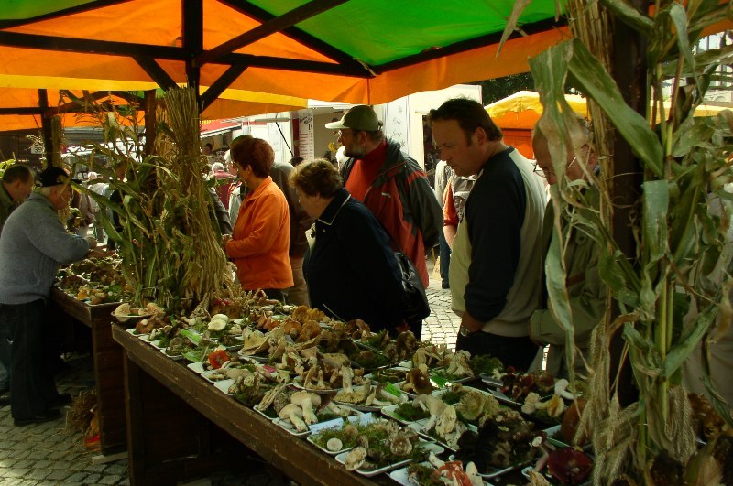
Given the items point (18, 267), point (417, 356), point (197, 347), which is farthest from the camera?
point (18, 267)

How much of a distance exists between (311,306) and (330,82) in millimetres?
1882

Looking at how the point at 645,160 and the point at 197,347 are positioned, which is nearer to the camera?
the point at 645,160

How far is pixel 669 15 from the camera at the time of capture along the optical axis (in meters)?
1.07

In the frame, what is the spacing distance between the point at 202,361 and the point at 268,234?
1.66m

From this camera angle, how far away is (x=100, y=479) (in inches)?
141

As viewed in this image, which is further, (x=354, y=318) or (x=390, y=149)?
(x=390, y=149)

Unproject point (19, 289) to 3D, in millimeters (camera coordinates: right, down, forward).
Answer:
(-2296, 309, 4344)

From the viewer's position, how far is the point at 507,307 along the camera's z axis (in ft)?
8.44

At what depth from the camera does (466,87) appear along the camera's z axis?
1044 centimetres

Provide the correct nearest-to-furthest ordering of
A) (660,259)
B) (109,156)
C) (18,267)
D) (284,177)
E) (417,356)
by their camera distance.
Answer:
1. (660,259)
2. (417,356)
3. (109,156)
4. (18,267)
5. (284,177)

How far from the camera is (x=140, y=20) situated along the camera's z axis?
398 centimetres

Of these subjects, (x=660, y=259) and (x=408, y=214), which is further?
(x=408, y=214)

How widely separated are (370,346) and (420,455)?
3.42 ft

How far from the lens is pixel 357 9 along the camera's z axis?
11.4ft

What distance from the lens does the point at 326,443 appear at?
1.64m

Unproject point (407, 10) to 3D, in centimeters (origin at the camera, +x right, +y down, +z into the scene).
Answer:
(21, -119, 336)

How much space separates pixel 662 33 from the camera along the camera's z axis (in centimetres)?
112

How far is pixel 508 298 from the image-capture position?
2568 millimetres

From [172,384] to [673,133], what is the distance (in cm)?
220

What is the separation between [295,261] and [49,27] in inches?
97.0

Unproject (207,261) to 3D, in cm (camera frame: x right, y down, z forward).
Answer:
(-84, 10, 347)

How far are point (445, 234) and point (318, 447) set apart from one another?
4.18 metres
